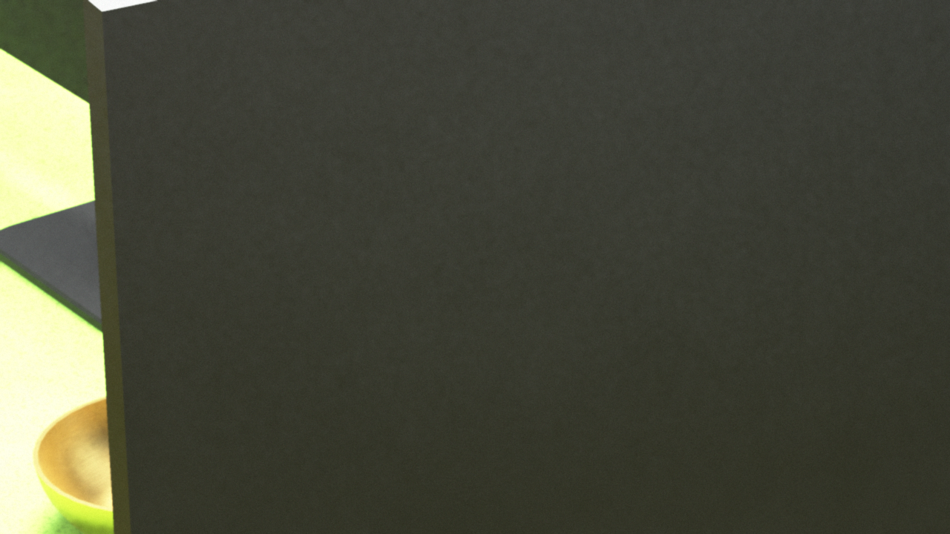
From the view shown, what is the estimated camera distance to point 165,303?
1527 mm

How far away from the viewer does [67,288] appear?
2367 mm

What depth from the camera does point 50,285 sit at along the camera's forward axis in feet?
7.785

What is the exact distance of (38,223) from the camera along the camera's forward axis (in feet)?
8.060

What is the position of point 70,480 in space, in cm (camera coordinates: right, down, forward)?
(-24.1, 12.7, 211.4)

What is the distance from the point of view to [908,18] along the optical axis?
167.0 centimetres

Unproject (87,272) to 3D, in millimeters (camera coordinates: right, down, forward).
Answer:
(-261, 4, 2388)

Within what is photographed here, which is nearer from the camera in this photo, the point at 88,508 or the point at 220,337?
the point at 220,337

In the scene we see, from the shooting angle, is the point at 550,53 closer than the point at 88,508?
Yes

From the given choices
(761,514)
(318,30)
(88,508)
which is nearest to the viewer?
(318,30)

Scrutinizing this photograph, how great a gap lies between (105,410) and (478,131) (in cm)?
62.9

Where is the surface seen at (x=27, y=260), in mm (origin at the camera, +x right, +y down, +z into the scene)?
(-304, -4, 2405)

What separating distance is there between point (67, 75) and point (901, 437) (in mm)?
860

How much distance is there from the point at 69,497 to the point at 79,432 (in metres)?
0.101

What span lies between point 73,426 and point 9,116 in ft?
1.868

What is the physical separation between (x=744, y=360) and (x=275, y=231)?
0.913ft

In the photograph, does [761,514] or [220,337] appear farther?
[761,514]

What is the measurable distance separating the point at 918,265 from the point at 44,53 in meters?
0.904

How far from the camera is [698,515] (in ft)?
5.675

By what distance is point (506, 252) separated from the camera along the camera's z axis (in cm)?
160.7

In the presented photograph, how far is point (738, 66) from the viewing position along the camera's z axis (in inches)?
64.21

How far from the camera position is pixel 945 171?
172.0cm

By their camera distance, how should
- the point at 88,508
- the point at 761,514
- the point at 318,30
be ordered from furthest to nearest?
the point at 88,508 > the point at 761,514 > the point at 318,30
